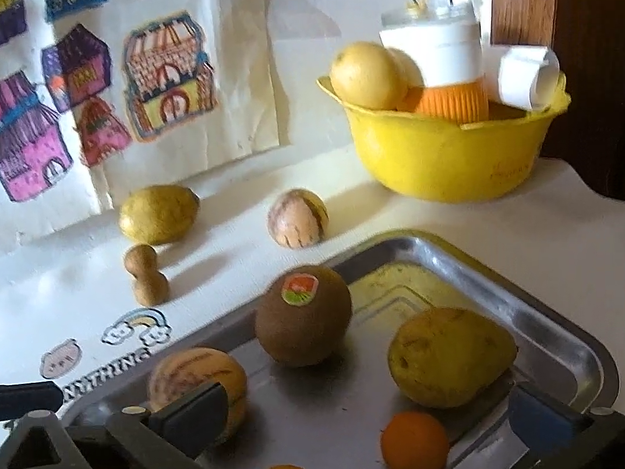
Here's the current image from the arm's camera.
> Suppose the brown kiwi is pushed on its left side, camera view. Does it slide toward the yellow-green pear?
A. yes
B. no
A.
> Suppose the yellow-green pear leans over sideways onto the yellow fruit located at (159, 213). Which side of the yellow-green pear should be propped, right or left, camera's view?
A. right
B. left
B.
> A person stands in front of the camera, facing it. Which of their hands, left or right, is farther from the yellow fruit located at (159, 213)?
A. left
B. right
A.
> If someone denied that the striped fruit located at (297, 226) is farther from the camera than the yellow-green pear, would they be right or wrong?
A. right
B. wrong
B.
